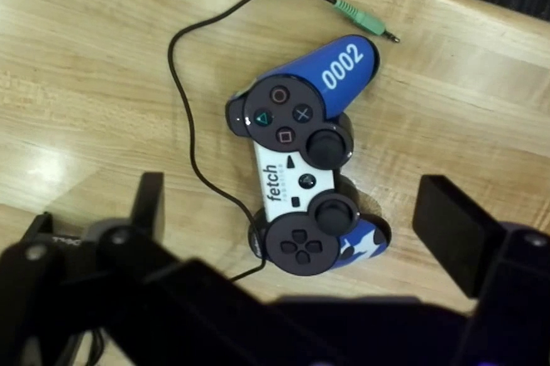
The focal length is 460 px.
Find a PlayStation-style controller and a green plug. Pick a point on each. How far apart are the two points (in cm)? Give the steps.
PlayStation-style controller: at (285, 110), depth ≈ 26.8 cm
Green plug: at (366, 21), depth ≈ 27.9 cm
Difference in the image plane ≈ 7.5 cm
Depth difference = 27.9 - 26.8 = 1.1 cm
Distance = sqrt(difference in the image plane^2 + depth difference^2) = sqrt(7.5^2 + 1.1^2) = 7.6 cm
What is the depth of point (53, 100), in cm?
32.4
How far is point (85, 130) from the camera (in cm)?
32.8
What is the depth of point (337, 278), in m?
0.354
